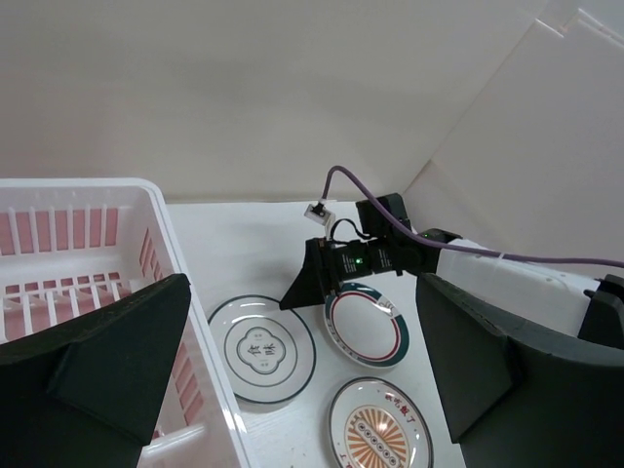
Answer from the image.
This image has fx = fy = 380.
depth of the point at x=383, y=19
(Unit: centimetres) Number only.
62.1
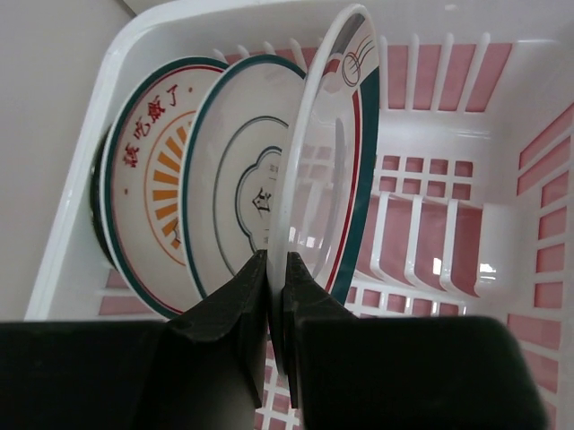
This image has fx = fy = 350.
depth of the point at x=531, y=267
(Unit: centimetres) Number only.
21.0
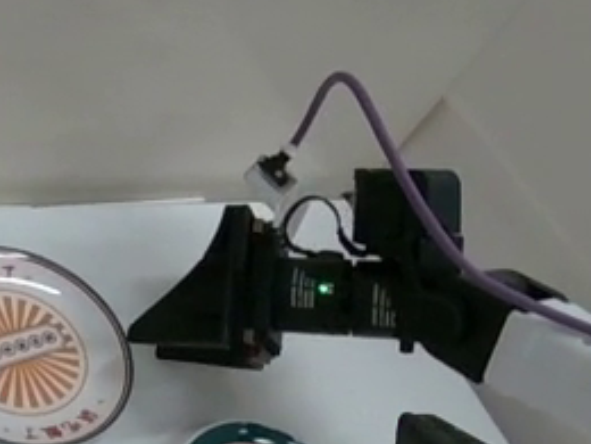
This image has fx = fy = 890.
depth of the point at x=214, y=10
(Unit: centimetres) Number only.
70.0
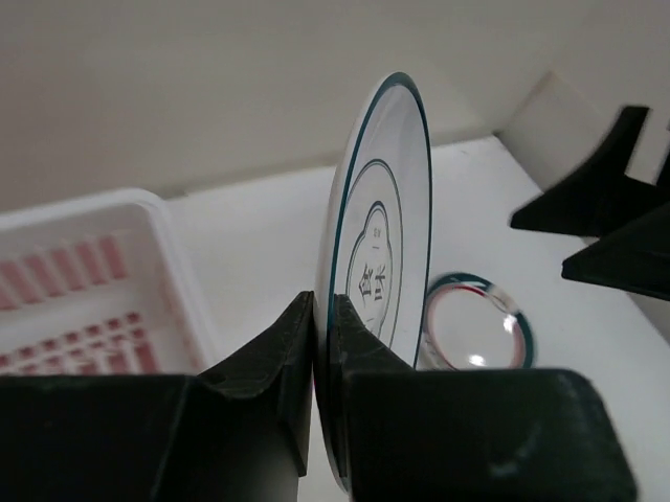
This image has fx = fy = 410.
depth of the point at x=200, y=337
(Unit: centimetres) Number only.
32.2
